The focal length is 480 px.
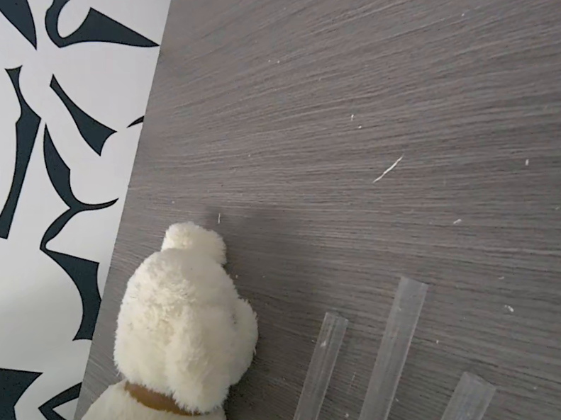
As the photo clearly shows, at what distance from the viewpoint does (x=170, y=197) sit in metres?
0.562

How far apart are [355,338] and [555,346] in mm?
114

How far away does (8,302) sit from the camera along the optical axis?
598mm

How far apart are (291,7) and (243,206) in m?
0.184

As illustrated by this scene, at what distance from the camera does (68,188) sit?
25.60 inches

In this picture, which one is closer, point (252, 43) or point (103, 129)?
point (252, 43)

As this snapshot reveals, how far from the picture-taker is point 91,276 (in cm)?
67.2

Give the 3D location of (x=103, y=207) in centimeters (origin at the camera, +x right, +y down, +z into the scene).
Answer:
(-26.7, -0.3, 68.4)

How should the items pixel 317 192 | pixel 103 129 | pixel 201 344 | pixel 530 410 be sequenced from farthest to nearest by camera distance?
pixel 103 129 → pixel 317 192 → pixel 201 344 → pixel 530 410

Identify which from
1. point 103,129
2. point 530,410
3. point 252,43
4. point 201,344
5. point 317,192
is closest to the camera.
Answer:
point 530,410

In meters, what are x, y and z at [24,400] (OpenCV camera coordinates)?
(-0.361, 0.249, 0.612)

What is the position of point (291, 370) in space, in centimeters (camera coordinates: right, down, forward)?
(0.6, 11.1, 34.7)

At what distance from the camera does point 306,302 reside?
35.5 cm

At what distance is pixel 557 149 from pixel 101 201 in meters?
0.587

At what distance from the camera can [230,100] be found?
1.697 ft

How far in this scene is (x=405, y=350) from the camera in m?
0.285

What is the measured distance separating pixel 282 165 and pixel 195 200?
5.56 inches

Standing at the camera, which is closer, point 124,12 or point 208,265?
point 208,265

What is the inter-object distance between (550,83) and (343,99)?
0.147 meters

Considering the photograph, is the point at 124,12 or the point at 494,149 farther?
the point at 124,12

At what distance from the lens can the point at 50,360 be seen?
63.6 cm

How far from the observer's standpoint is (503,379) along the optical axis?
242 millimetres

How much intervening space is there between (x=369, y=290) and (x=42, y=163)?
1.667 ft
